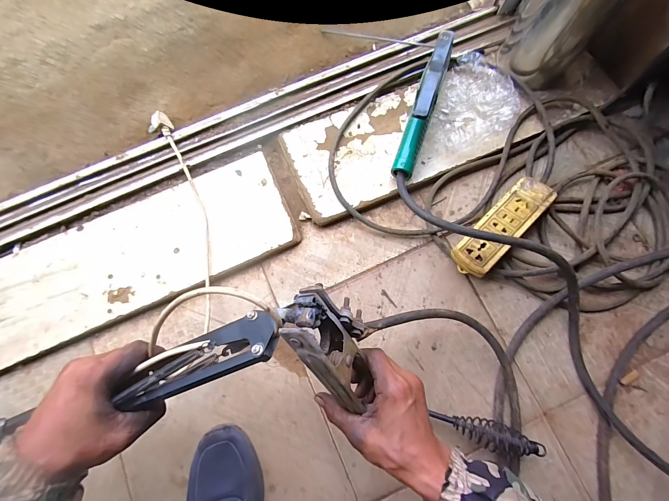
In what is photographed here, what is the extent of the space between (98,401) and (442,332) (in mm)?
434

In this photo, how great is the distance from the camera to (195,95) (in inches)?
22.12

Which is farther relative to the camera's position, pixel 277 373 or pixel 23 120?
pixel 23 120

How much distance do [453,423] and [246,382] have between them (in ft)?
1.028

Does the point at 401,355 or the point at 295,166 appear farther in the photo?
the point at 295,166

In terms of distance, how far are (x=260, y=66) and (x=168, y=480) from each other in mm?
713

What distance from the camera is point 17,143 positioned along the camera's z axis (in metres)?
0.526

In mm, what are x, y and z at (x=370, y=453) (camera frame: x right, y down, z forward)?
(34, 195, 286)

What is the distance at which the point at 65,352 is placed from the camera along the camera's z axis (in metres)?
0.490

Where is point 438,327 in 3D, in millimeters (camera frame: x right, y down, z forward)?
(166, 124, 478)

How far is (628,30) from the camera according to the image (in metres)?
0.515

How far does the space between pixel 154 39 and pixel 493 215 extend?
668 millimetres

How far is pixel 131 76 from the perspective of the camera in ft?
1.770

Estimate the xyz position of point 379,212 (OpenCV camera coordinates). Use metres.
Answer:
(0.080, -0.067, 0.526)

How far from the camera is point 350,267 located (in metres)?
0.505

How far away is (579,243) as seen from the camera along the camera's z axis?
1.641ft

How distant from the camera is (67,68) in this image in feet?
1.727

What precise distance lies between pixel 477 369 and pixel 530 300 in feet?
0.473

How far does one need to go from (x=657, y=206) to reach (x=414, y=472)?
0.603 metres

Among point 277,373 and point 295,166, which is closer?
point 277,373

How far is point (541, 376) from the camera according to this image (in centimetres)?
46.5
